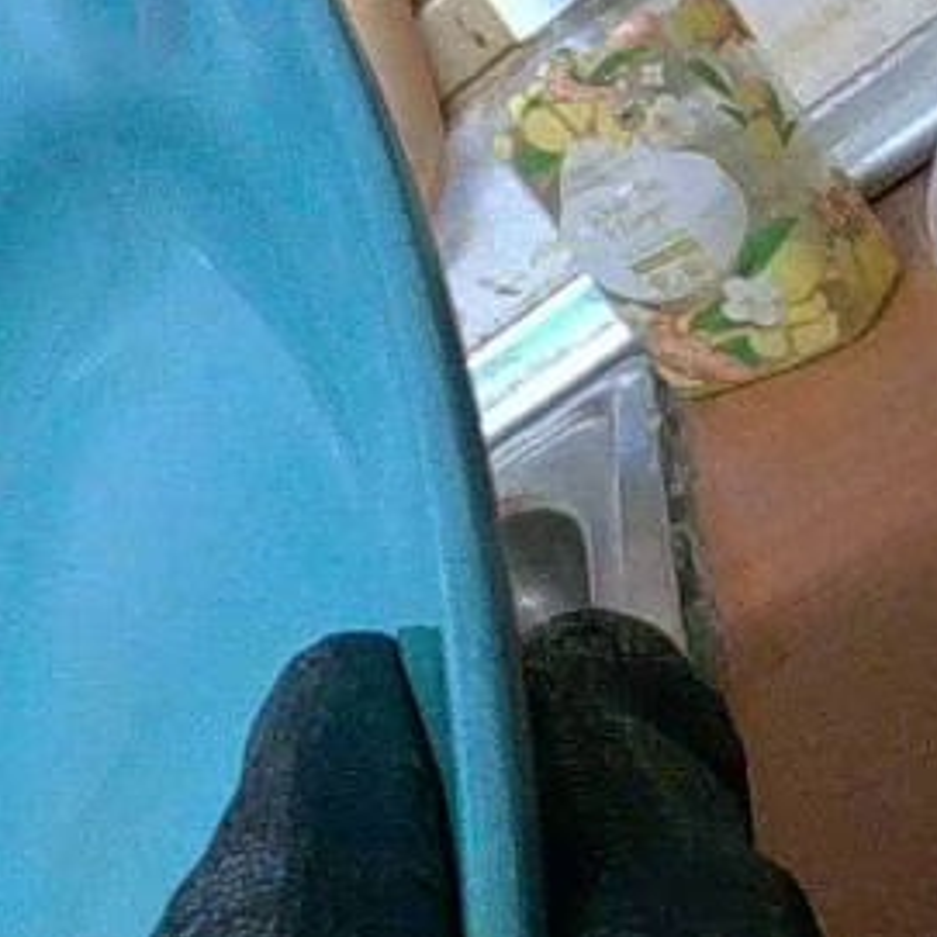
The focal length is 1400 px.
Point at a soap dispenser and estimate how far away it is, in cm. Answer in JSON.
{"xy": [679, 174], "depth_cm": 41.9}
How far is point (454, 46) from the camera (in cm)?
56.1
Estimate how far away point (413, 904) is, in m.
0.066
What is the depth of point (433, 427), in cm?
7.2
